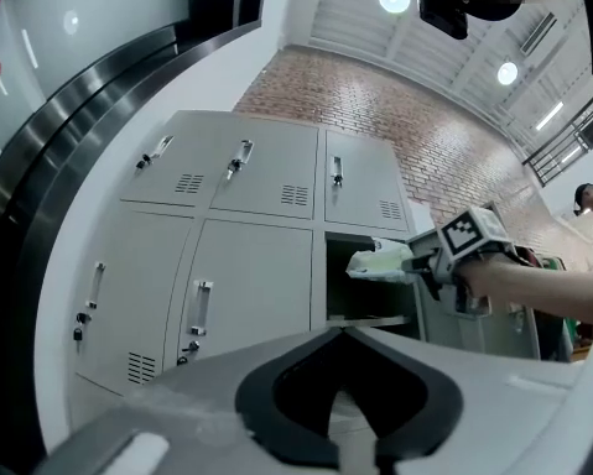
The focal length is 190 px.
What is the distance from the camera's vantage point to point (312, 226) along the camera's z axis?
46.4 cm

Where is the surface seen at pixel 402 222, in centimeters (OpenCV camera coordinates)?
(31.6, -4.5, 49.7)

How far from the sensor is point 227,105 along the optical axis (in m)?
1.232

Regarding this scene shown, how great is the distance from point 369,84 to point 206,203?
2707 mm

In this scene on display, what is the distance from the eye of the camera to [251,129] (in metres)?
0.615

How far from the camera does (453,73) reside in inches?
81.85

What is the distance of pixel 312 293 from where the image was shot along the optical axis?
39.3cm

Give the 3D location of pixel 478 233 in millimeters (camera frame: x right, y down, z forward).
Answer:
(246, -3, 182)

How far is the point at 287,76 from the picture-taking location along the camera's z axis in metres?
1.748

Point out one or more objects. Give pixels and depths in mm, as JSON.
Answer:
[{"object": "bag", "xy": [378, 264], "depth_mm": 388}]

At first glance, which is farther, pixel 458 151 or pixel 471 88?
pixel 471 88

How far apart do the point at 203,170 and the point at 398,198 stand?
1.982 ft

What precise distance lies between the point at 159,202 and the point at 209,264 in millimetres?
239

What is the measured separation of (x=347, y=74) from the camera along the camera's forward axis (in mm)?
1980

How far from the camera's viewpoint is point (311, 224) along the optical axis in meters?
0.466

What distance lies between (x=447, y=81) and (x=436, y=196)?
140.41 inches

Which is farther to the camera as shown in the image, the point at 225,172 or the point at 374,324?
the point at 225,172

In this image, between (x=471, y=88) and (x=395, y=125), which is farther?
(x=471, y=88)
